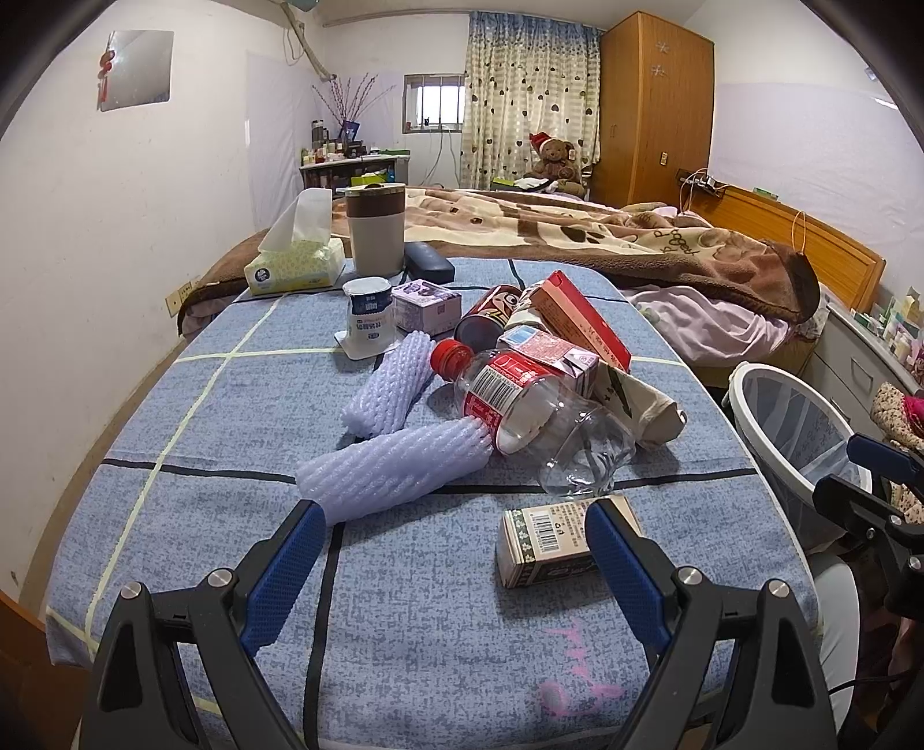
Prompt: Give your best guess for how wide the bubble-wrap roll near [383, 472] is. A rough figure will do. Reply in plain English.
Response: 4 centimeters

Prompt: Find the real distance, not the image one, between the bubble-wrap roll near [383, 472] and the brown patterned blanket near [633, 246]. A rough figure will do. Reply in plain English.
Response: It's about 106 centimeters.

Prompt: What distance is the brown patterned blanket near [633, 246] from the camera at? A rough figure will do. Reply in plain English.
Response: 91 centimeters, roughly.

